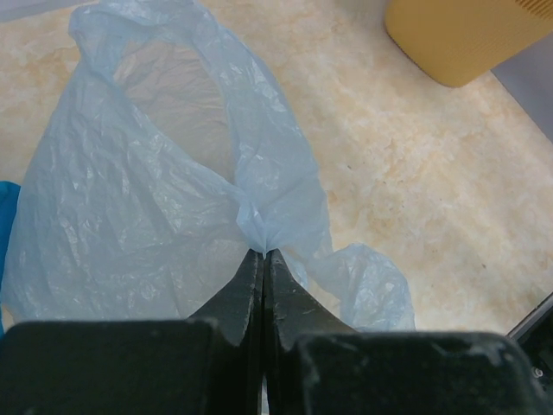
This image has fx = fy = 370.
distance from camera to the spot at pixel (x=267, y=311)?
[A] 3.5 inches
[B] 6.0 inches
A
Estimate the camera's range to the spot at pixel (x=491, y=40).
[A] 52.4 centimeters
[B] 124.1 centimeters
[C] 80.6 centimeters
A
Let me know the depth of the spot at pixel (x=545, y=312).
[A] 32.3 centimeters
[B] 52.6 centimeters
B
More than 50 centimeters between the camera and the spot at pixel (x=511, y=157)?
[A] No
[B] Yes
B
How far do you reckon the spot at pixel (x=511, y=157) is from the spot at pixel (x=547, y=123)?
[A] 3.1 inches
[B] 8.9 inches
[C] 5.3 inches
C
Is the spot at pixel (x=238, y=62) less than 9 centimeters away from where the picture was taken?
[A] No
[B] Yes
A
